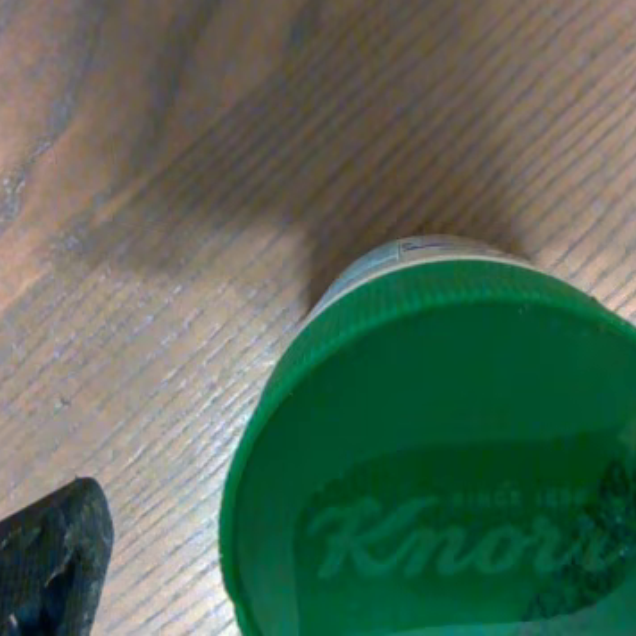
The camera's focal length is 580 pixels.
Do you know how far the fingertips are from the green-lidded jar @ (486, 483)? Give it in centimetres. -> 2.7 centimeters away.
